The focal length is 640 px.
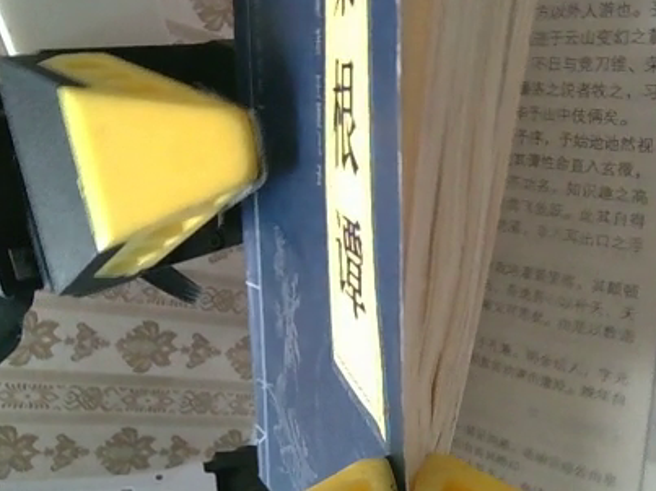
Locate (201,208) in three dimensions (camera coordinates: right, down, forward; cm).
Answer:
(-2.7, -0.8, 13.8)

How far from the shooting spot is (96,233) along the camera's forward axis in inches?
5.41

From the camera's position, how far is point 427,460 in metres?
0.088

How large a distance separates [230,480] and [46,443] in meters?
0.363

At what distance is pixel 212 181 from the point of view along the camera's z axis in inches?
5.31

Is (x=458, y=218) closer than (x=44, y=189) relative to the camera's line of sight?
Yes

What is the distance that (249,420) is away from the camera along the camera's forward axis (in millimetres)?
883

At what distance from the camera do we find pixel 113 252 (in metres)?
0.142

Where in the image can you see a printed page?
[603, 186]

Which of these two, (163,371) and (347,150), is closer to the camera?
(347,150)

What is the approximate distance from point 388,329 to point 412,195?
0.064ft

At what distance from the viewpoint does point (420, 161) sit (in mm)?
79

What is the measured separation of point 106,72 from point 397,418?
0.355 feet

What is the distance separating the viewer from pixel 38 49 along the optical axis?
17.8 centimetres

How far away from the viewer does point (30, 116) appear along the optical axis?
0.147 meters

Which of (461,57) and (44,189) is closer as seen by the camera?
(461,57)

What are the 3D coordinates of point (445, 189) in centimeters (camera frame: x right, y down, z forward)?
(1.5, -0.7, 8.2)
